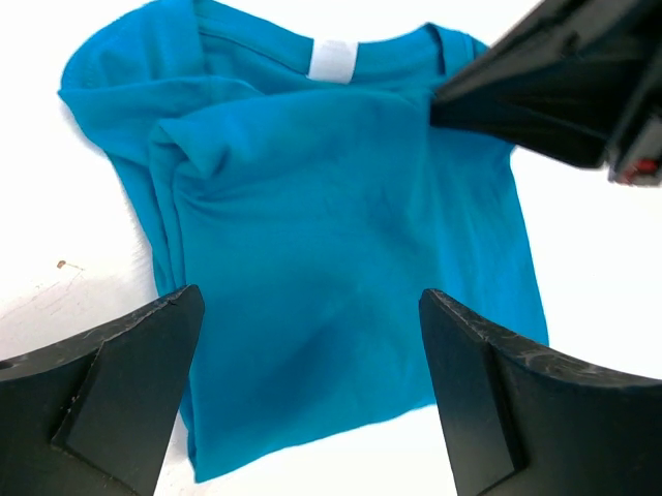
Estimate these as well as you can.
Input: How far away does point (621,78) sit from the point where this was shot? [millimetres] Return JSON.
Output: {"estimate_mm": 136}
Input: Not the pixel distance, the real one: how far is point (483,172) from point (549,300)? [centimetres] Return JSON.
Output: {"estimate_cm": 11.8}
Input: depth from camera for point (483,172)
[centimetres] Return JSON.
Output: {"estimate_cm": 23.3}
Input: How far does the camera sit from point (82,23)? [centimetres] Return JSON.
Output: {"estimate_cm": 18.0}
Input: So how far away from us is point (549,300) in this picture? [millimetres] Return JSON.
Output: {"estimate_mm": 286}
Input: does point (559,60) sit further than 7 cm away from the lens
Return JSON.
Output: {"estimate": true}
